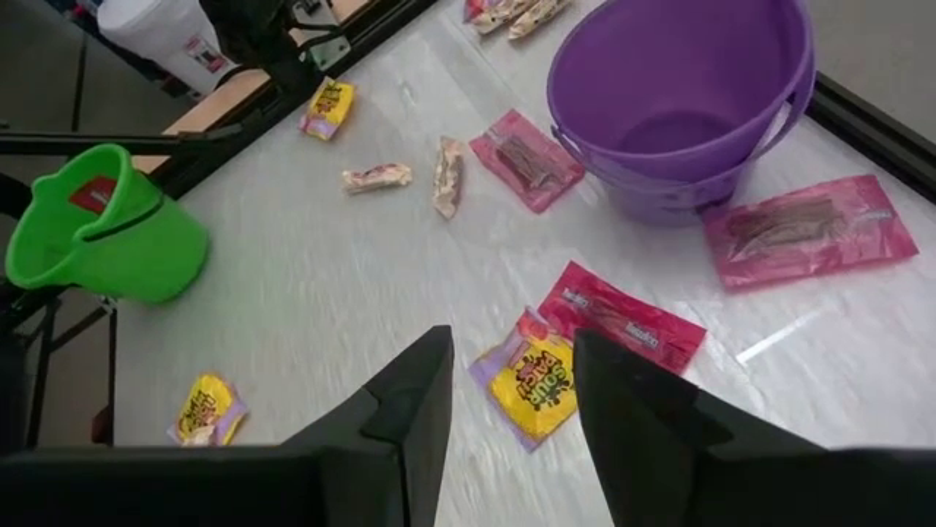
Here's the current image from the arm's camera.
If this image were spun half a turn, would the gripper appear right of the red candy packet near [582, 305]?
Yes

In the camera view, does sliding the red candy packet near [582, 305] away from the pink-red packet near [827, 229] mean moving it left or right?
Left

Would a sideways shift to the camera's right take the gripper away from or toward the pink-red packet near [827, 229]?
Toward

